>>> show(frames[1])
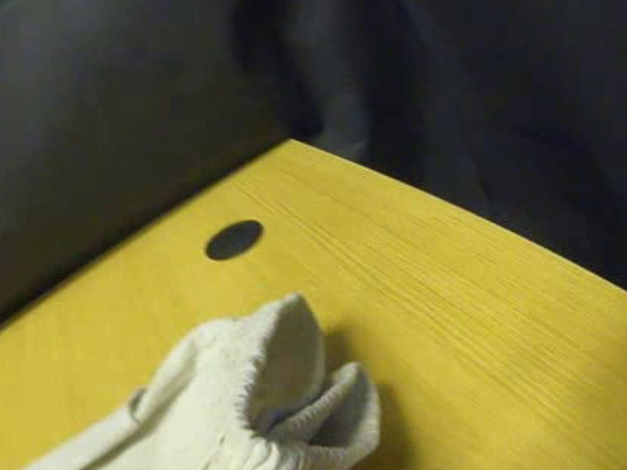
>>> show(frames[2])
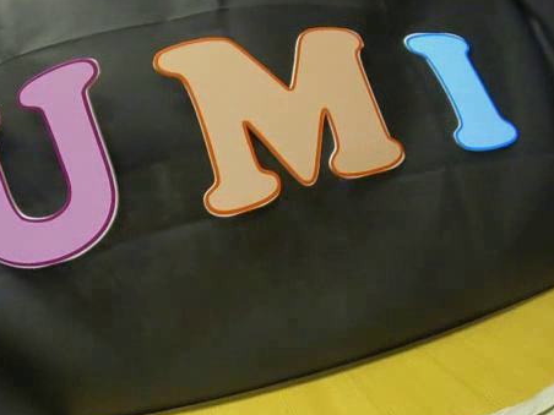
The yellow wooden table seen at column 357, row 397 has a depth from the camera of 49.9 centimeters.
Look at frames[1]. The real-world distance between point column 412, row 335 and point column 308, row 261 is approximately 12.3 centimeters.
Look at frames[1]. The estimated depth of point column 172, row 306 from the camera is 35.9 centimeters.
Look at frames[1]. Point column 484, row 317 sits 23.9 centimeters from the camera.
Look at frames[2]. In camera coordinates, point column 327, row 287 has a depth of 56.4 centimeters.
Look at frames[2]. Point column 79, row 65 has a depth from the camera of 48.0 centimeters.
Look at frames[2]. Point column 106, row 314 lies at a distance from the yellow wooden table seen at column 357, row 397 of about 39.3 centimeters.
